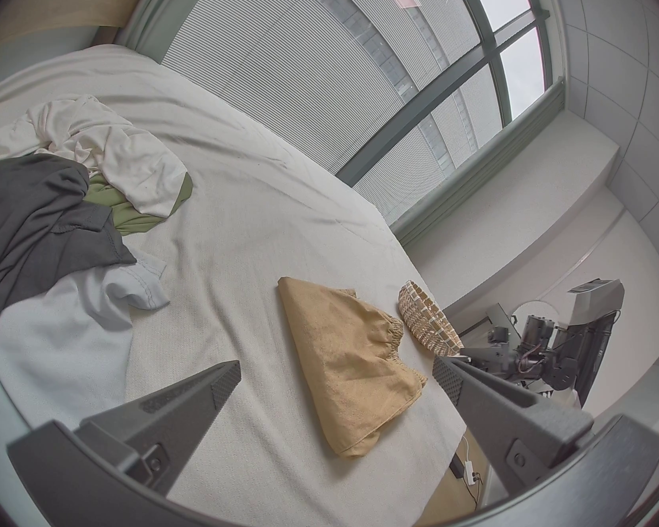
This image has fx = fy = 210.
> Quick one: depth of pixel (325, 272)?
It's 45.4 centimeters away.
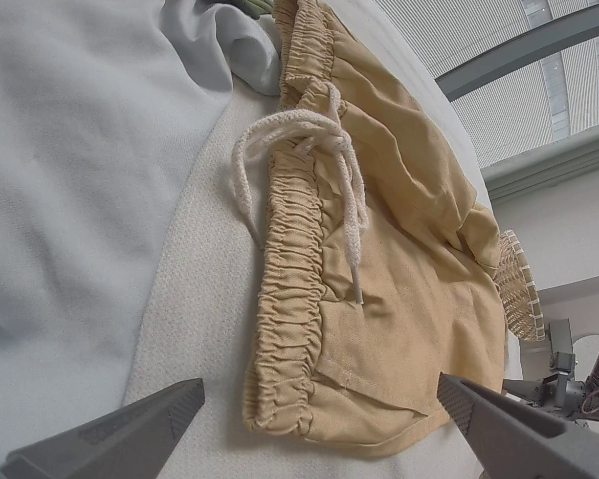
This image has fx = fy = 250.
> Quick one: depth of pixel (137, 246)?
It's 8.0 centimeters away.
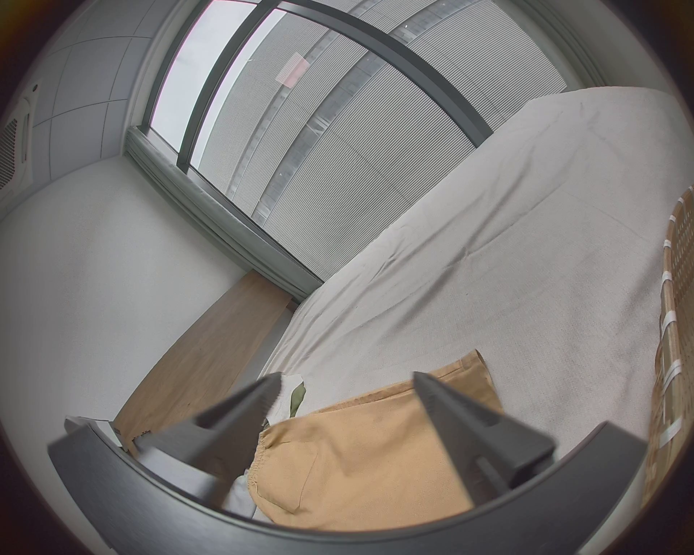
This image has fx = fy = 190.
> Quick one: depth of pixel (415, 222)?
It's 65.9 centimeters away.
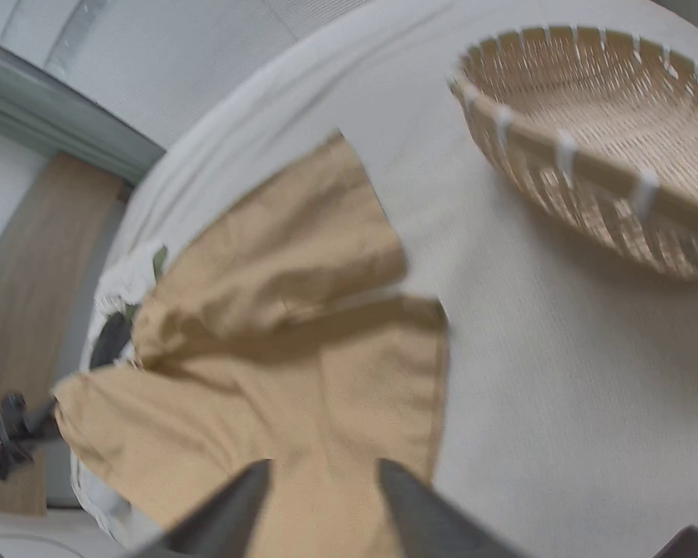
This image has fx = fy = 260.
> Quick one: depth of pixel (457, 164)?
It's 22.8 centimeters away.
